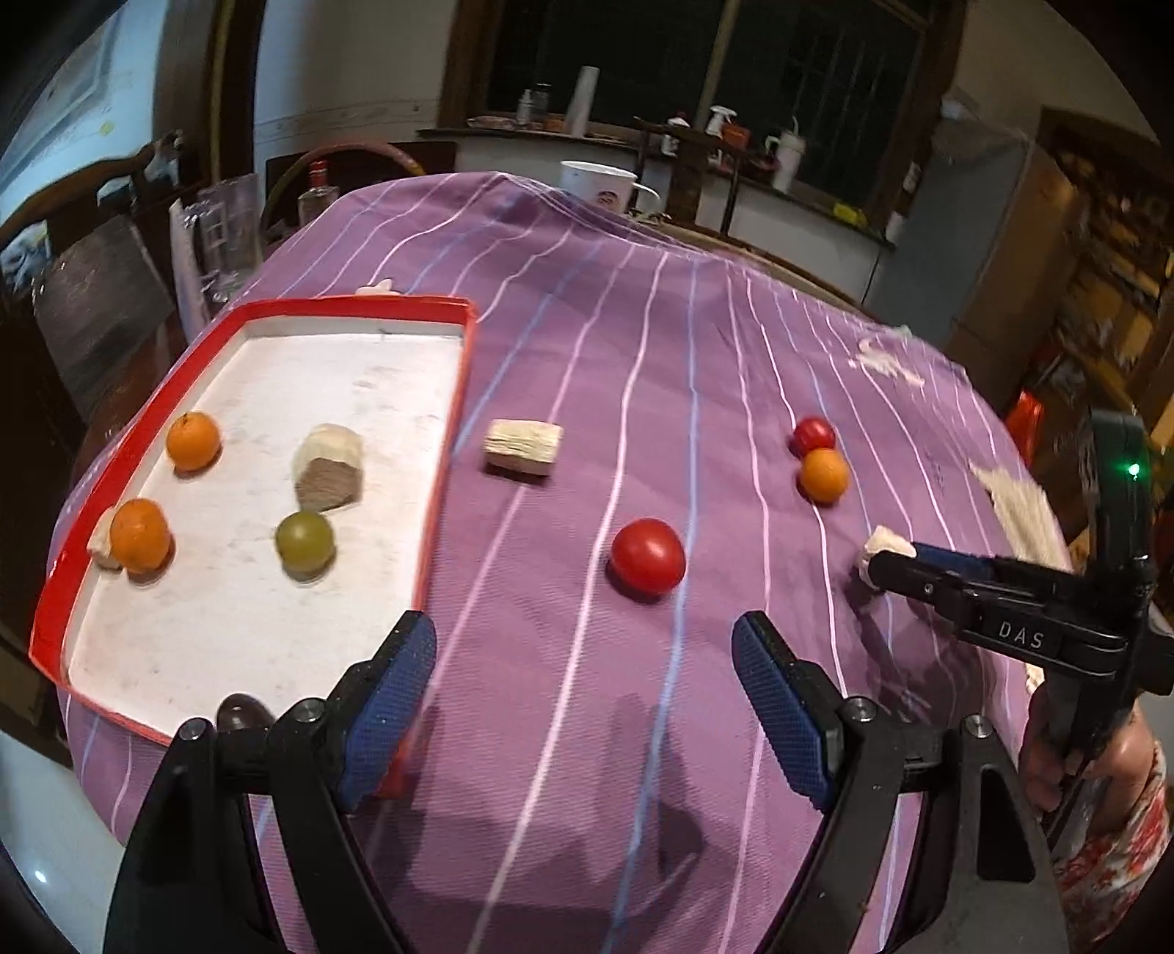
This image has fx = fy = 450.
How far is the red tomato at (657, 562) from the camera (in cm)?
19.0
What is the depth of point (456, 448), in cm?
23.5
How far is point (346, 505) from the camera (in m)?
0.196
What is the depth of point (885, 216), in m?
1.321
